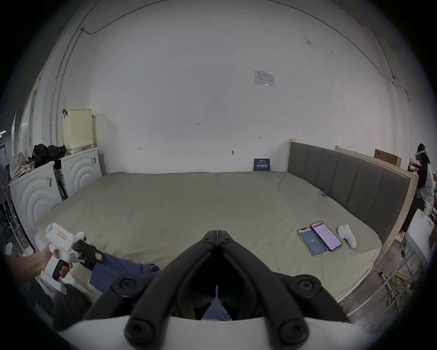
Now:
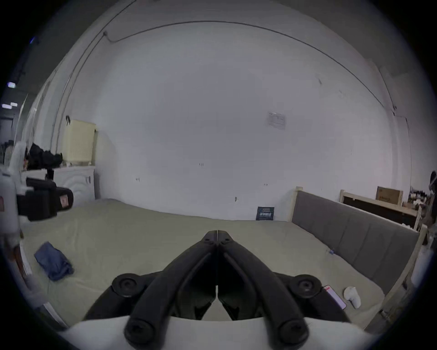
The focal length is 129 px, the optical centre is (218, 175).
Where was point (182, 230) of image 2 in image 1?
[185, 183]
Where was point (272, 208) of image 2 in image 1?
[268, 160]
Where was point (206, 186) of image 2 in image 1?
[203, 143]
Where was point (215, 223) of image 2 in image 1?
[215, 175]
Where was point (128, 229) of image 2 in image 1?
[137, 189]
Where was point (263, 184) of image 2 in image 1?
[257, 137]
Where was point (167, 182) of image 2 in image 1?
[167, 145]
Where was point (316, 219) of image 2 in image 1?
[308, 166]
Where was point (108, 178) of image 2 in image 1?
[112, 155]
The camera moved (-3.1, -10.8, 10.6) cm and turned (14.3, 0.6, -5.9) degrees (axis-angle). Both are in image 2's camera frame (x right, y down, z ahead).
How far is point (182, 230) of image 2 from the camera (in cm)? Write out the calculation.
Same point in image 1: (185, 183)
Lens distortion: too large to triangulate
Depth by eye ~ 80.8 cm
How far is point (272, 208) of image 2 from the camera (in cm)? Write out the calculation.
Same point in image 1: (268, 160)
Lens distortion: too large to triangulate
Depth by eye ~ 116.7 cm
